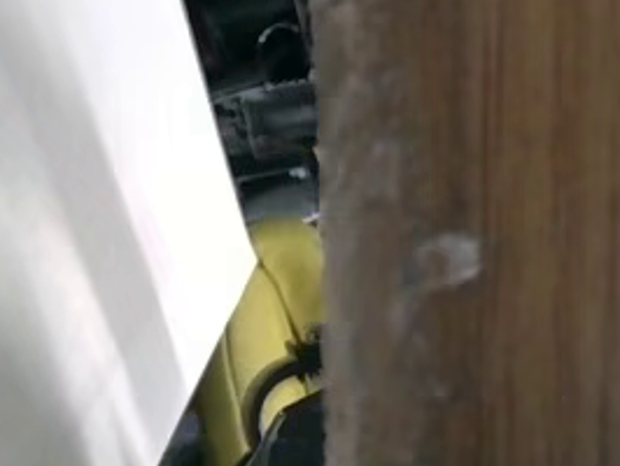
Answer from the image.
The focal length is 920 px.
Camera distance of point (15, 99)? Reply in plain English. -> 0.370 m from the camera.
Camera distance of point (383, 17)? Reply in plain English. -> 0.055 m from the camera.
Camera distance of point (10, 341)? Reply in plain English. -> 0.319 m from the camera.
